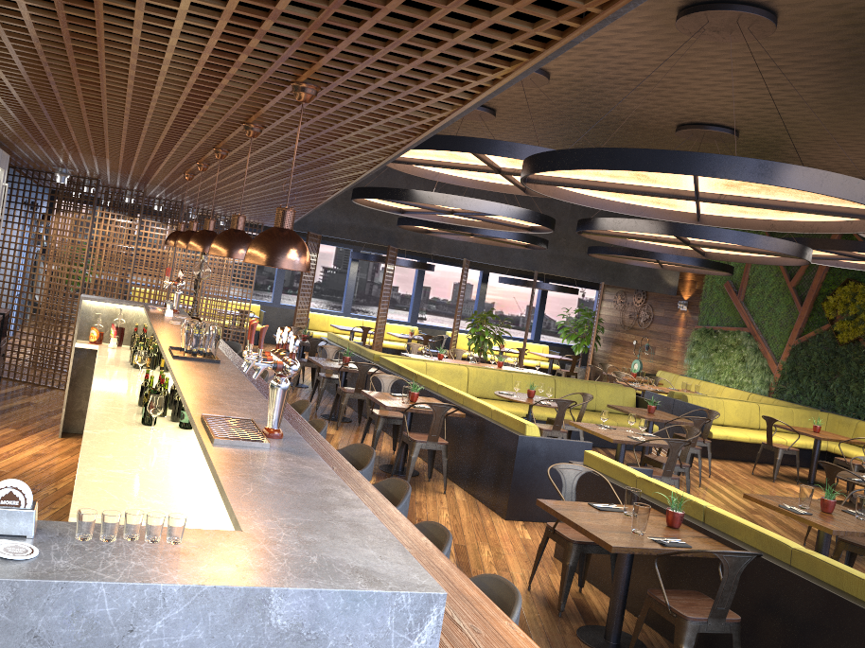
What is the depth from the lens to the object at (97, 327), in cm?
837.3
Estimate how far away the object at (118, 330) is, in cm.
840.0
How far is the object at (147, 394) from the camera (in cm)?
538.4
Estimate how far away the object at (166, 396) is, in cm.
541.0
